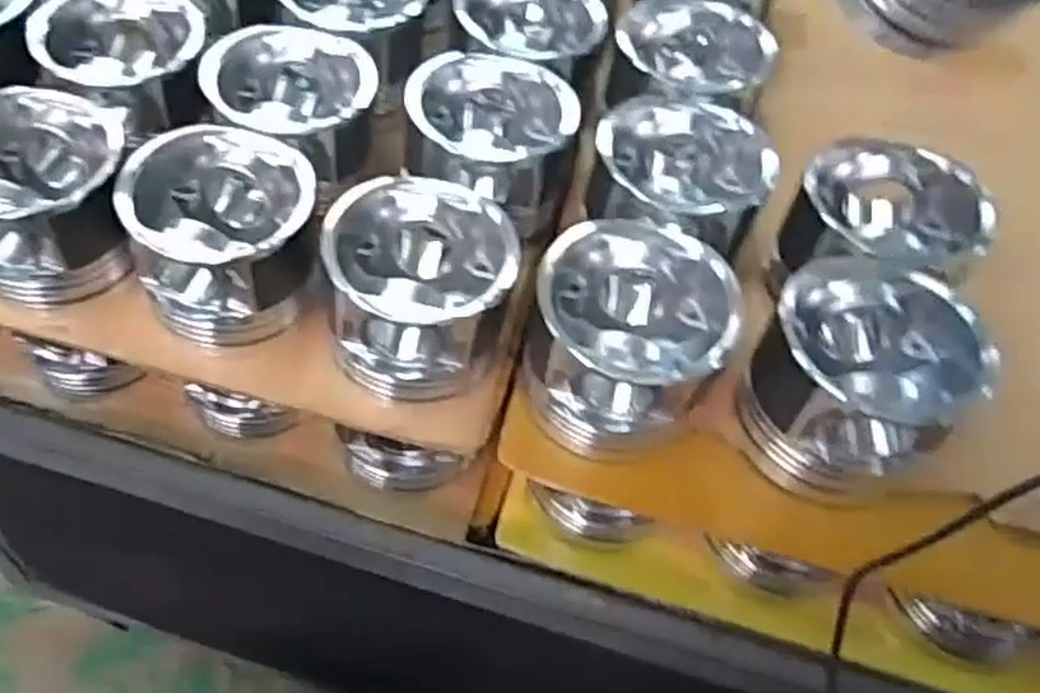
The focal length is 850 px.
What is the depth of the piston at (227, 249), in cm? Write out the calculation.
Opposite edges: (215, 125), (215, 346)
Physical span ≈ 14.2 cm
Span in pixels = 346 − 125 = 221 px
Distance from the camera = focal length × physical span ÷ span in pixels = 850 × 14.2 ÷ 221 = 54.6 cm
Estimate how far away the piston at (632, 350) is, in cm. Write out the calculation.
Opposite edges: (628, 219), (628, 449)
Physical span ≈ 13.9 cm
Span in pixels = 449 − 219 = 230 px
Distance from the camera = focal length × physical span ÷ span in pixels = 850 × 13.9 ÷ 230 = 51.4 cm
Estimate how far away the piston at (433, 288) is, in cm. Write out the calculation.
Opposite edges: (423, 177), (423, 402)
Physical span ≈ 14.2 cm
Span in pixels = 402 − 177 = 225 px
Distance from the camera = focal length × physical span ÷ span in pixels = 850 × 14.2 ÷ 225 = 53.6 cm
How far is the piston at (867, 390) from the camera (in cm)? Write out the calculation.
Opposite edges: (743, 375), (997, 375)
Physical span ≈ 14.9 cm
Span in pixels = 997 − 743 = 254 px
Distance from the camera = focal length × physical span ÷ span in pixels = 850 × 14.9 ÷ 254 = 49.9 cm
